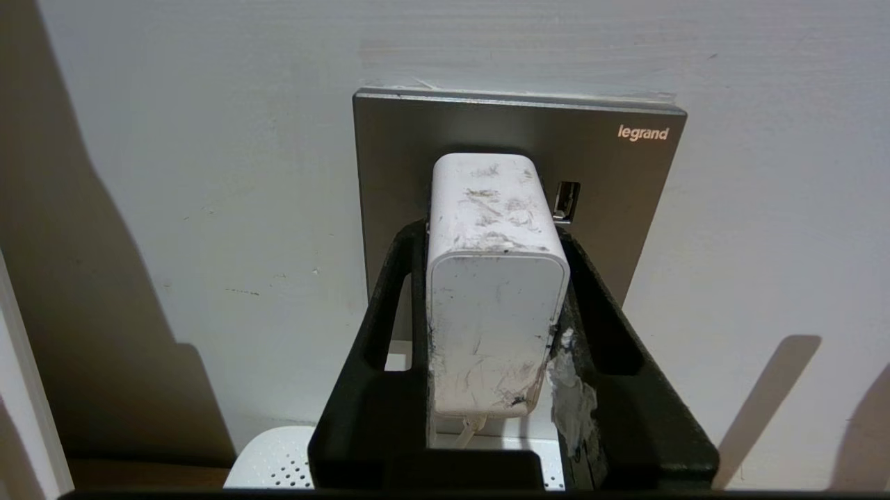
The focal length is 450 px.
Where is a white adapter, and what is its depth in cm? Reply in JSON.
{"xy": [498, 277], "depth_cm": 9.5}
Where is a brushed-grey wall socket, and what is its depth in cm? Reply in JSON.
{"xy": [612, 180], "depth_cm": 13.1}
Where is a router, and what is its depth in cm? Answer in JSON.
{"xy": [277, 458], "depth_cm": 21.1}
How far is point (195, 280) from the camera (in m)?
0.179
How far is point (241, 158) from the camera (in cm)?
14.8
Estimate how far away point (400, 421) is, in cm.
7.3
